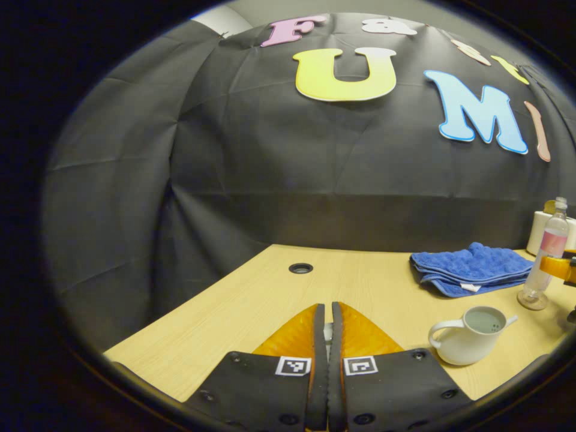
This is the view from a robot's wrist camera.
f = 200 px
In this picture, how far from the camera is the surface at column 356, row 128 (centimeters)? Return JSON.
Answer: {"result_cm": 45.7}
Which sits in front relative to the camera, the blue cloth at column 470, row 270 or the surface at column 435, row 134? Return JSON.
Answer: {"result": "blue cloth at column 470, row 270"}
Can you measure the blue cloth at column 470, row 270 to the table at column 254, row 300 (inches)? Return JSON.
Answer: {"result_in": 18.2}
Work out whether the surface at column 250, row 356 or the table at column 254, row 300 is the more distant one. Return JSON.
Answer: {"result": "table at column 254, row 300"}
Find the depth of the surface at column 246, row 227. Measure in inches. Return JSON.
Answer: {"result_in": 25.0}
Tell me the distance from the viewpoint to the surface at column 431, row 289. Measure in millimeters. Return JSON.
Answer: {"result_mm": 284}
